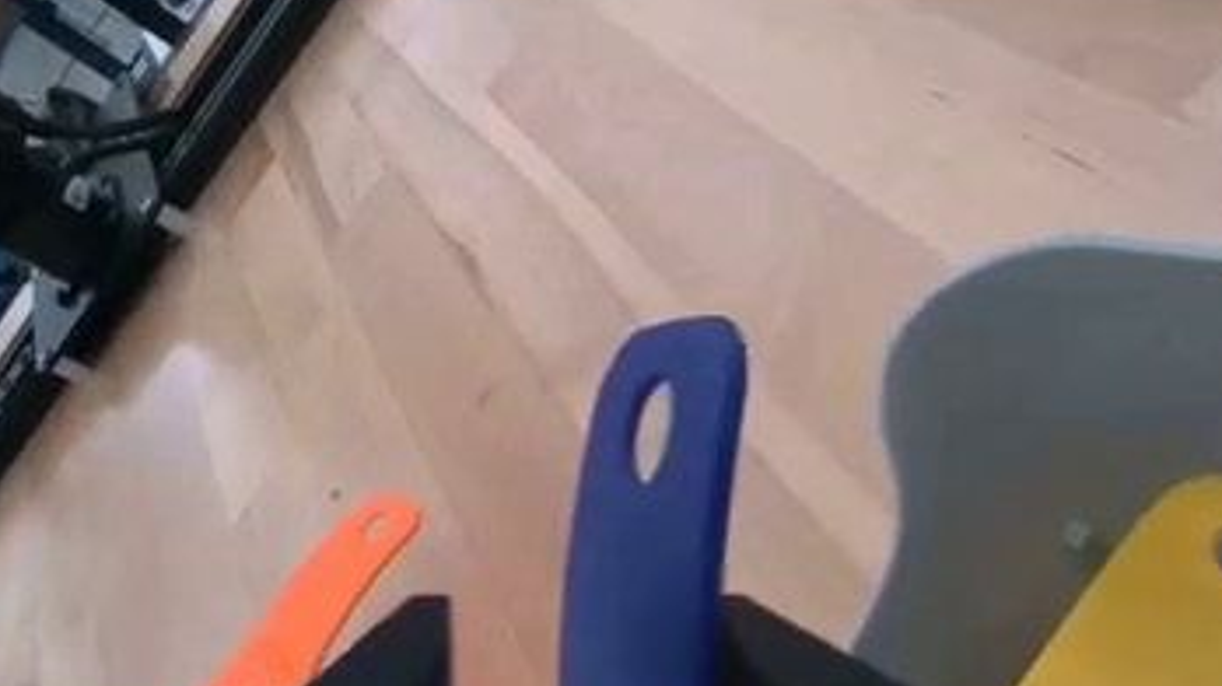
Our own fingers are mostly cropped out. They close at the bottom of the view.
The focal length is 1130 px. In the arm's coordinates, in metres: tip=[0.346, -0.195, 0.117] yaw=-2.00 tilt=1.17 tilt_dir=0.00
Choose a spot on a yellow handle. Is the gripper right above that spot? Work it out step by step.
Yellow handle: at (1192, 624)
Where the gripper would land: (617, 669)
Offset right in the image ≈ 0.038 m
Offset up in the image ≈ 0.015 m
Image right, in the arm's axes = (cos(yaw), sin(yaw)) = (cos(-2.00), sin(-2.00)) = (-0.416, -0.909)
Image up, in the arm's axes = (-sin(yaw), cos(yaw)) = (0.909, -0.416)
Move = offset right · image right + offset up · image up = 0.038 · (-0.416, -0.909) + 0.015 · (0.909, -0.416) = (-0.002, -0.041) m
Target = tip + move = (0.346, -0.195) + (-0.002, -0.041) = (0.344, -0.236) m
Length of the move = √((-0.002)² + (-0.041)²) = 0.041 m
Lined up (within 0.02 m)? 0.041 ≥ 0.02, so no
